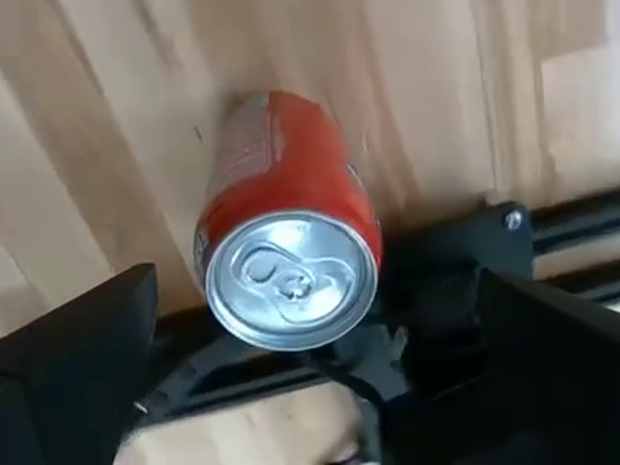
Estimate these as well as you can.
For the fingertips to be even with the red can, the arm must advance 3.4 centimeters.
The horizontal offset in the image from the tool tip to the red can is 1.0 centimeters left.
